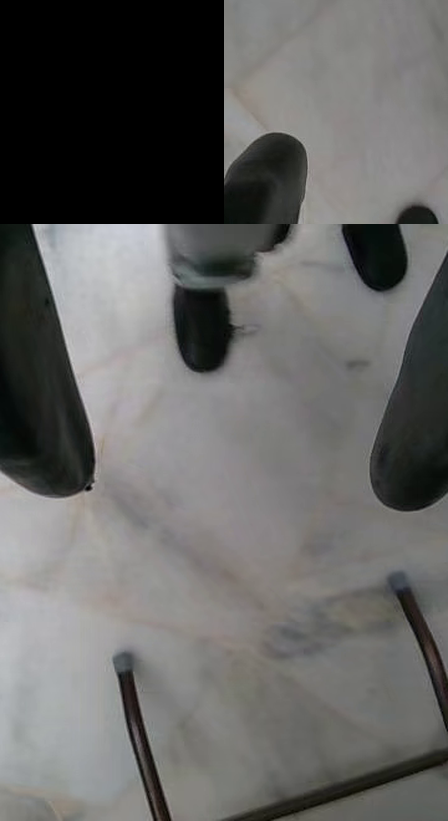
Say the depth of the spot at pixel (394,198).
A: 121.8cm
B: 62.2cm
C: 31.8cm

B

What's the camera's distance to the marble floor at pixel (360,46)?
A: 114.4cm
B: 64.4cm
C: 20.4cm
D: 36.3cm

B

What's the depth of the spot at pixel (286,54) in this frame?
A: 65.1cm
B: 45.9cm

A

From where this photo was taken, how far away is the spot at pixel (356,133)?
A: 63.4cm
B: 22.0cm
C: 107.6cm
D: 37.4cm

A

